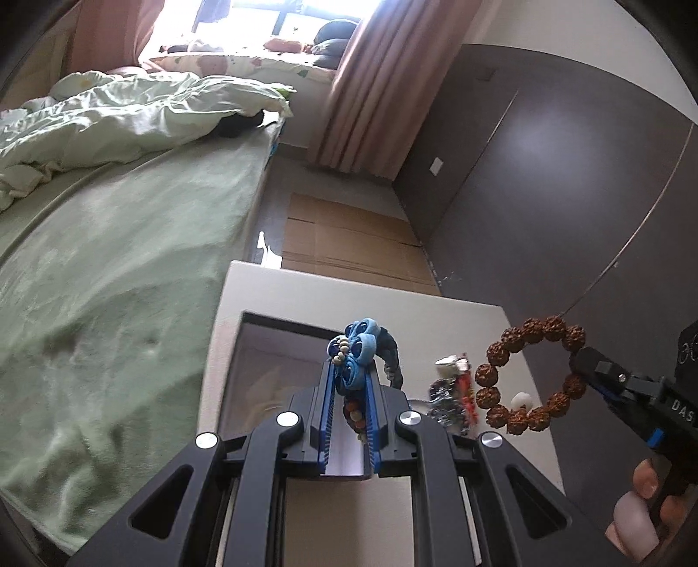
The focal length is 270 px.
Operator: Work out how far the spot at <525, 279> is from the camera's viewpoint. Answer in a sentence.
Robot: The range from the camera to the spot at <525, 279> is 722 millimetres.
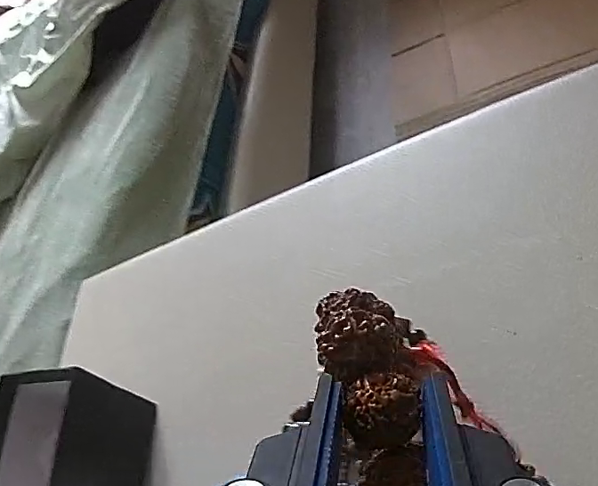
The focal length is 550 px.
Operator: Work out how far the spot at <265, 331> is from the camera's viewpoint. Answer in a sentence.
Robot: The range from the camera to the spot at <265, 331> is 280 millimetres.
